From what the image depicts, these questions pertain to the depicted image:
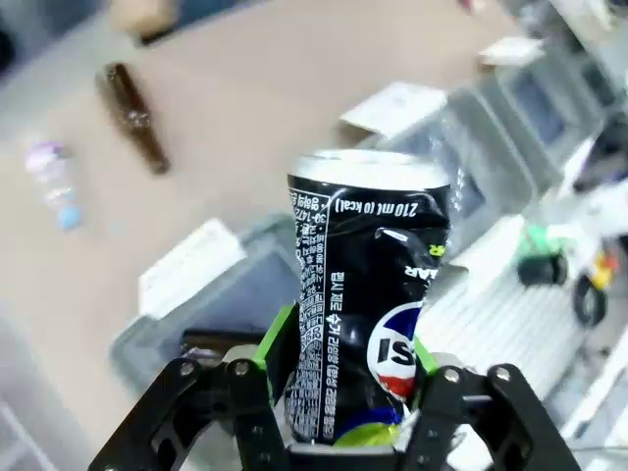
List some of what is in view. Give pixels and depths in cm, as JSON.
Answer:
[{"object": "dark blue Pepsi can", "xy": [367, 245], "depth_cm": 10.0}]

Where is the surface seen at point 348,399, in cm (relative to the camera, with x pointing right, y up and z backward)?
(1.0, -5.1, -11.6)

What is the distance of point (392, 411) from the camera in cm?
11.5

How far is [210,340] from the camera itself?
0.41m

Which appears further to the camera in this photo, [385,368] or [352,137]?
[352,137]

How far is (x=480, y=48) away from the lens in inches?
25.59

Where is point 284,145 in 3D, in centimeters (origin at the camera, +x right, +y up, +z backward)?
(-5.4, 15.6, -49.4)

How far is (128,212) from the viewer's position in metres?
0.42

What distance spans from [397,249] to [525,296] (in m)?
0.63

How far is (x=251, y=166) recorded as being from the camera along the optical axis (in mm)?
476

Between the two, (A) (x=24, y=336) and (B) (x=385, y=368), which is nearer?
(B) (x=385, y=368)

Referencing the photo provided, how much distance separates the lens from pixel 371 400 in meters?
0.12

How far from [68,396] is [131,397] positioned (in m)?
0.10

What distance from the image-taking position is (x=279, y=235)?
461 millimetres

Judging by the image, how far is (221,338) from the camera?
409 mm

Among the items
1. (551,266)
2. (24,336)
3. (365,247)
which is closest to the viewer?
(365,247)

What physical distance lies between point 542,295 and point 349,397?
66.7cm

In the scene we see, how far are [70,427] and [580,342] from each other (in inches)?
38.40
